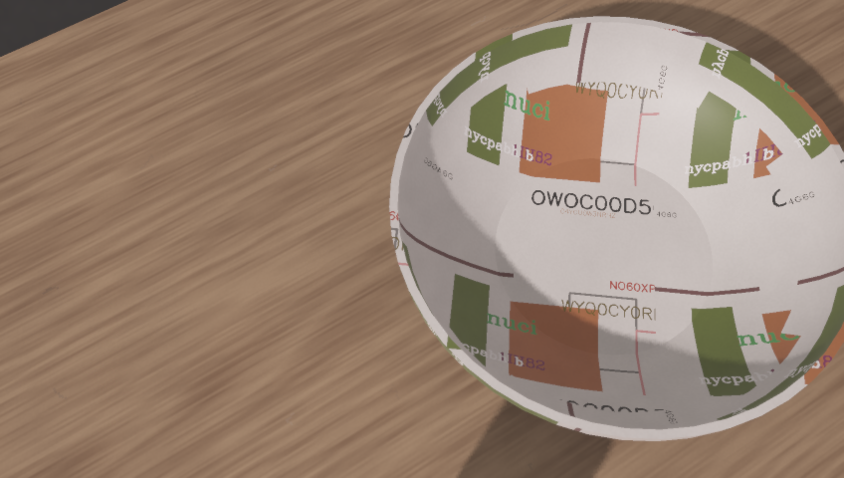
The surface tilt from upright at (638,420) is 38°.
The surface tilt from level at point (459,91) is 72°.
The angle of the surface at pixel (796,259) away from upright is 47°.
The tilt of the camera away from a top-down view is 26°.
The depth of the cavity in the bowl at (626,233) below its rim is 34 millimeters.
